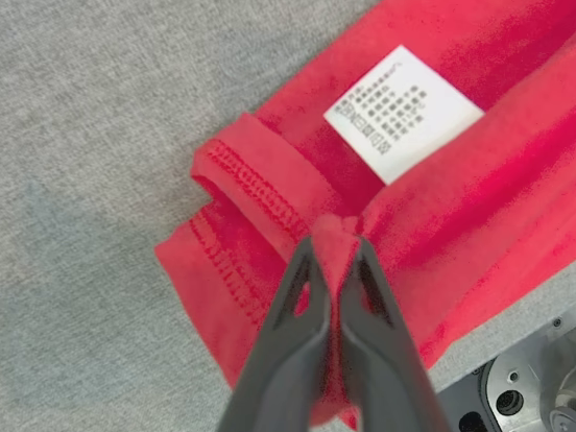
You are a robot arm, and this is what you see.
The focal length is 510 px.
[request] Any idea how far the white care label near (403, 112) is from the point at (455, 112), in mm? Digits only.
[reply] 13
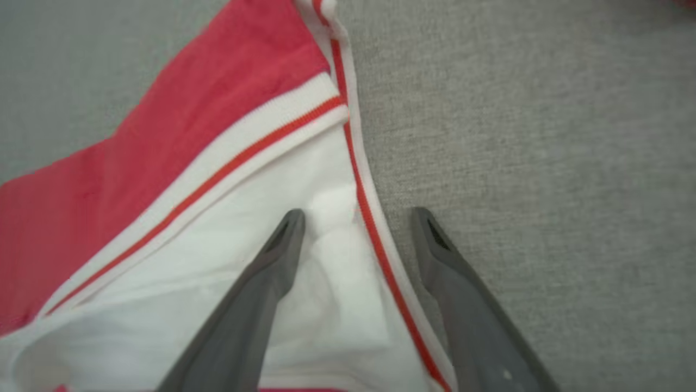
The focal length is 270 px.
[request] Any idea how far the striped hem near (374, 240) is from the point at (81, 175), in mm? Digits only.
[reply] 173
